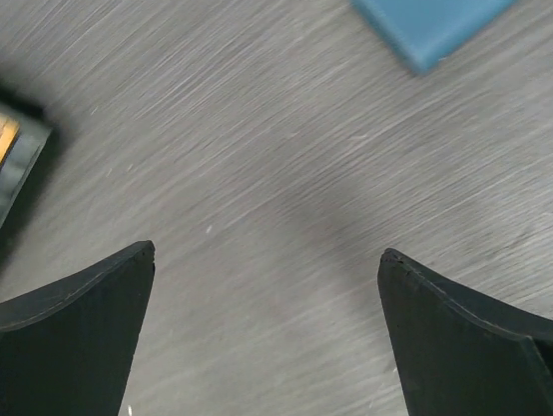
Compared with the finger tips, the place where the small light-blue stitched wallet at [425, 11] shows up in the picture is higher.
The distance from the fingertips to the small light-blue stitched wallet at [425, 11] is 7.3 in.
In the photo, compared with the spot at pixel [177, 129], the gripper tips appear lower.
